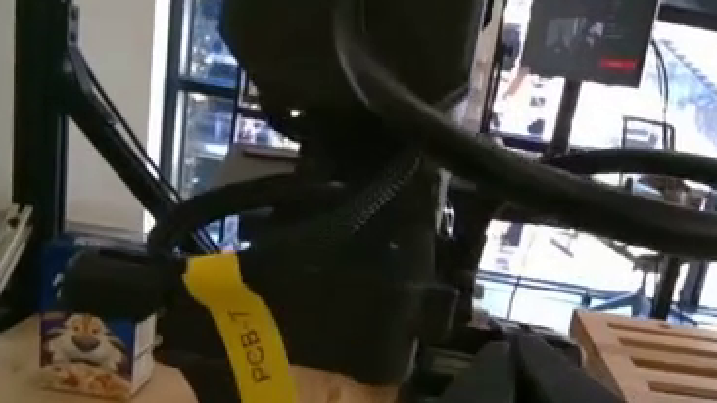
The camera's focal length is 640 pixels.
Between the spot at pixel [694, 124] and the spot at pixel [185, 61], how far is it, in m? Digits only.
2.767
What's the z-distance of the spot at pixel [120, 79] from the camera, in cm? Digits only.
336.5
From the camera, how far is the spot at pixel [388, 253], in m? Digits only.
0.178
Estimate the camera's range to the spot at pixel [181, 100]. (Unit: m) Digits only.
3.661
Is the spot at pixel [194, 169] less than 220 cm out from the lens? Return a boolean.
False
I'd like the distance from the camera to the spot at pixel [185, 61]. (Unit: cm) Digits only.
361.6
